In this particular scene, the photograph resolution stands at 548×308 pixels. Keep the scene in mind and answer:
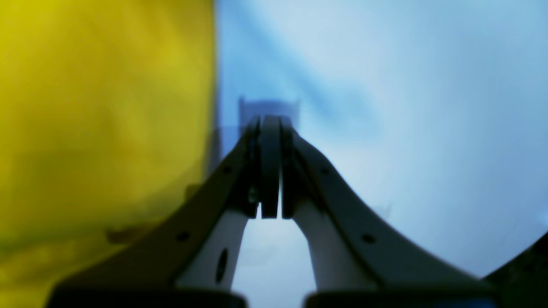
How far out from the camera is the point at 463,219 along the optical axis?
0.207 metres

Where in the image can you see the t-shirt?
(98,128)

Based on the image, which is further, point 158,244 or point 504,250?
point 504,250

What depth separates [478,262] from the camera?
0.227 meters

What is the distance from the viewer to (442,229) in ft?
0.675

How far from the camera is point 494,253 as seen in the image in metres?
0.229

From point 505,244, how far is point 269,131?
28.5cm

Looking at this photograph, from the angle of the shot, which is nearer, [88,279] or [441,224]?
[88,279]

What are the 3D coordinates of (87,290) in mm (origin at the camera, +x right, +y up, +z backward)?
(-33, -24, -40)

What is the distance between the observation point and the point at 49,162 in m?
0.130

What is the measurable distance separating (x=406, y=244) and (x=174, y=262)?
0.054 m

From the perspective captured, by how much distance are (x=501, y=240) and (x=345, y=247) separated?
0.892 ft

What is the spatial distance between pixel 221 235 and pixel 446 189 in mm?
202

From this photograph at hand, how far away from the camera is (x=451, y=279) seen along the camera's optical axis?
0.047 metres

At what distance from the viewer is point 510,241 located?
0.751ft

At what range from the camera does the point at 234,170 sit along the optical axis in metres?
0.084

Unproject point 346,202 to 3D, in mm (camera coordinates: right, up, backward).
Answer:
(21, -14, -69)
